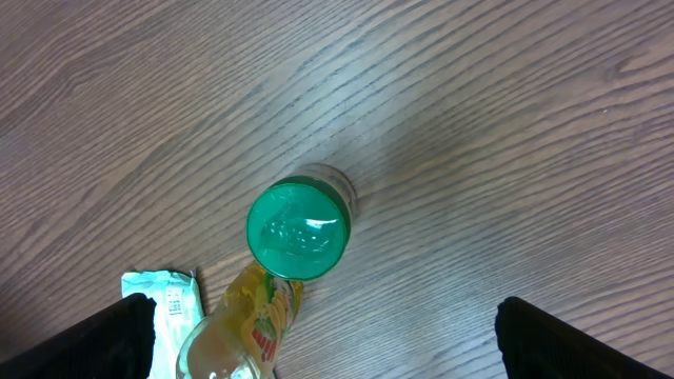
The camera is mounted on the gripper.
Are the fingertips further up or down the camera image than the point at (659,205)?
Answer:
down
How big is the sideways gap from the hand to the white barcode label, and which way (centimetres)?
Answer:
left: 14.5 centimetres
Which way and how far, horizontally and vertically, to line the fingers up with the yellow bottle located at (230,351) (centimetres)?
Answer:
left: 6.4 centimetres, then down: 10.7 centimetres
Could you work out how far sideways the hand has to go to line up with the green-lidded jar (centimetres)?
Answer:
left: 2.1 centimetres
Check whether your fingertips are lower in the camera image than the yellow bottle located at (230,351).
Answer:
no
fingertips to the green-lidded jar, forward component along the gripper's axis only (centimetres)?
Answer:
about 11.3 centimetres
